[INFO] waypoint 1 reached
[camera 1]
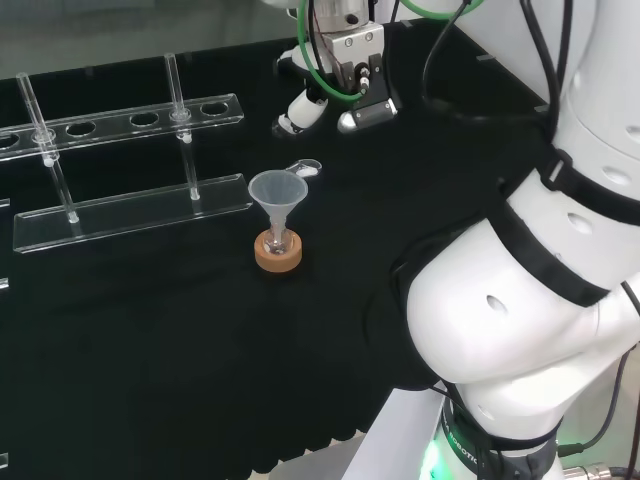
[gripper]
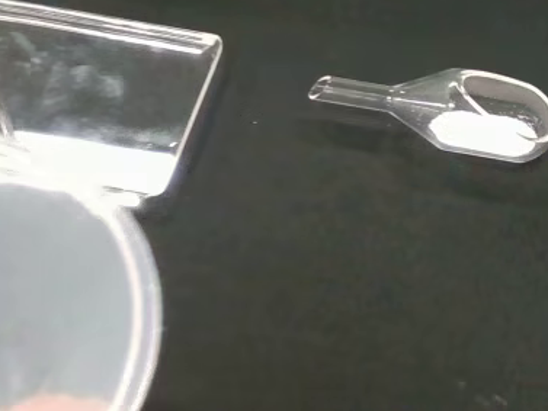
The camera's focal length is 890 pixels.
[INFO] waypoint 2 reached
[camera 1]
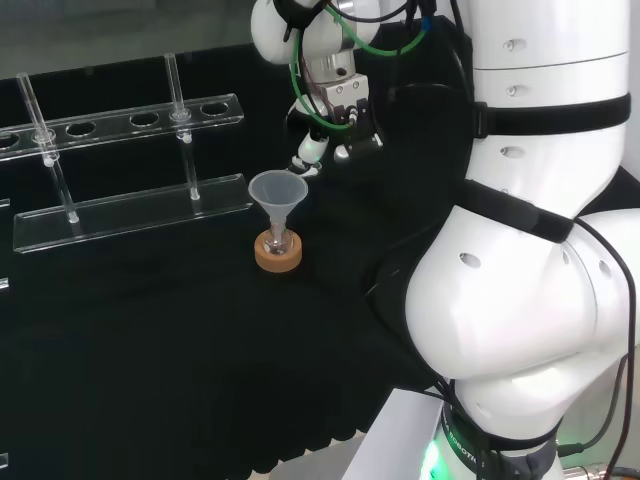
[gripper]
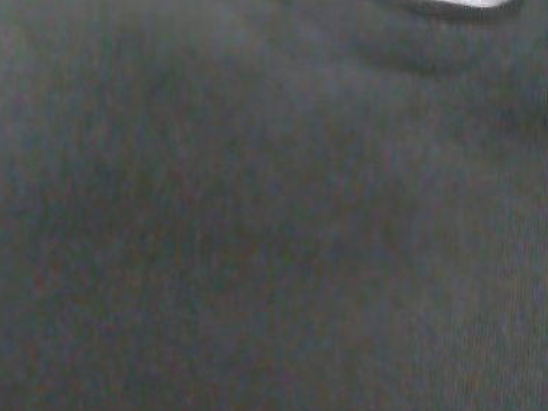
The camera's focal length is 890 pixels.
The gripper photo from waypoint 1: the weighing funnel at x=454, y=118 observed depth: 37.4 cm
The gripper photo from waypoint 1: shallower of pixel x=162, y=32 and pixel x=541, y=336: Pixel x=541, y=336
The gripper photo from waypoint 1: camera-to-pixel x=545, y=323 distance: 32.9 cm
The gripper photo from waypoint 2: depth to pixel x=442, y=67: 19.9 cm
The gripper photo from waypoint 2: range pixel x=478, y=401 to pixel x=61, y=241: 8.6 cm
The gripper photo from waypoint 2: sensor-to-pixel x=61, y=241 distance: 17.8 cm
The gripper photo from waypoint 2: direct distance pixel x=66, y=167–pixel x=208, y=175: 3.0 cm
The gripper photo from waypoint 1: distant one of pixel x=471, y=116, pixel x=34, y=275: Pixel x=471, y=116
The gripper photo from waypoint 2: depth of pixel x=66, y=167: 18.7 cm
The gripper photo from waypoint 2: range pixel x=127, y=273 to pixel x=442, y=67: 8.4 cm
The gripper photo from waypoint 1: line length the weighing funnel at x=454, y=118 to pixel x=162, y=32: 14.5 cm
